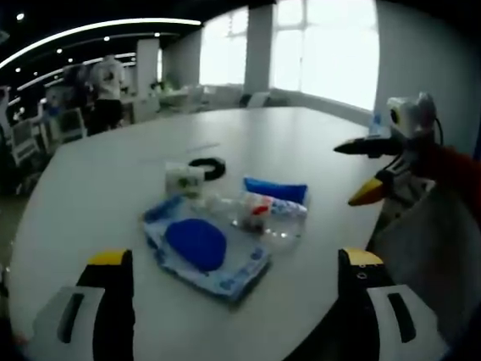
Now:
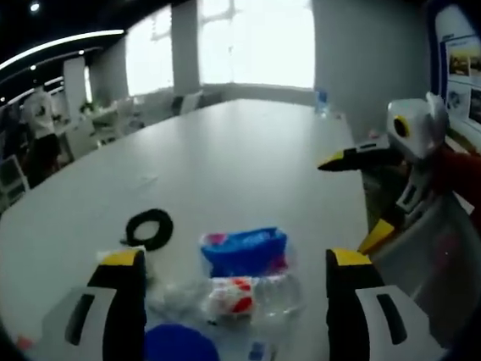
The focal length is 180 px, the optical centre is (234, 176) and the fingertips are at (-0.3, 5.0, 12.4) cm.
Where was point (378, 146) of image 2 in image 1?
[381, 136]
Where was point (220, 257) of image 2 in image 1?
[257, 189]
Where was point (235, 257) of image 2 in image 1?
[267, 191]
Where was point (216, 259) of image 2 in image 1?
[253, 188]
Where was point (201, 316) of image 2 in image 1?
[226, 220]
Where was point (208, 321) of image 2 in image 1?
[229, 223]
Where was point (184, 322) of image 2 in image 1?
[210, 221]
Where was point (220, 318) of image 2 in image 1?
[240, 223]
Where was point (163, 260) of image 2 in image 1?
[212, 187]
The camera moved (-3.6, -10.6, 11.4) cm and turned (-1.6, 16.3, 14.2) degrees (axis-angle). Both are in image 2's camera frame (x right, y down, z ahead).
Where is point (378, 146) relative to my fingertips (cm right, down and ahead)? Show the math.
In image 1: (381, 136)
Lens distortion: too large to triangulate
Depth ≈ 19.3 cm
Right of the camera ≈ 20.6 cm
Down from the camera ≈ -4.3 cm
Offset = (right, down, depth) − fingertips = (20.6, -4.3, 19.3) − (-0.3, 5.0, 12.4) = (20.9, -9.3, 6.9) cm
Is that point where the fingertips would close? no
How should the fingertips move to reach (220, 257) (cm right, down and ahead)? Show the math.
In image 1: (257, 189)
Lens distortion: too large to triangulate
Depth ≈ 24.9 cm
Right of the camera ≈ -2.0 cm
Down from the camera ≈ 12.1 cm
Offset = (right, down, depth) − fingertips = (-2.0, 12.1, 24.9) − (-0.3, 5.0, 12.4) = (-1.7, 7.1, 12.5) cm
Is that point where the fingertips would close? no
